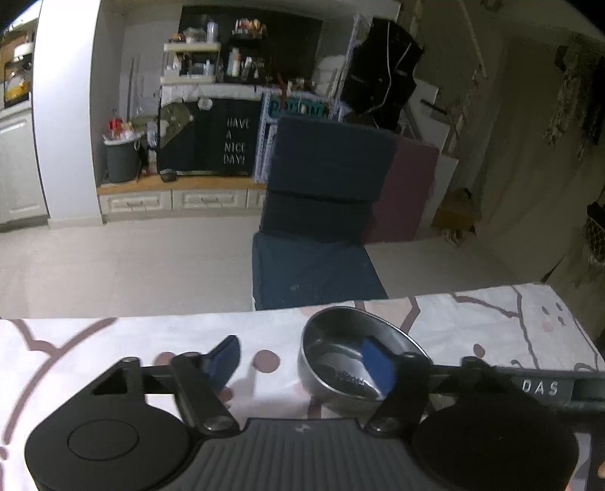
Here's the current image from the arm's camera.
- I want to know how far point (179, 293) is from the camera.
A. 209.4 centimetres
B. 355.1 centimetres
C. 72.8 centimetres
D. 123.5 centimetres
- D. 123.5 centimetres
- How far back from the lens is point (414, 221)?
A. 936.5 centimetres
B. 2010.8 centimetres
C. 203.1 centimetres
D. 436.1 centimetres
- C. 203.1 centimetres
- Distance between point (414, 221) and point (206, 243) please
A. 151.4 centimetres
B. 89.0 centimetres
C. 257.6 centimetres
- A. 151.4 centimetres
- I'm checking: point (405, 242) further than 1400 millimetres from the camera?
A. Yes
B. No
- A. Yes
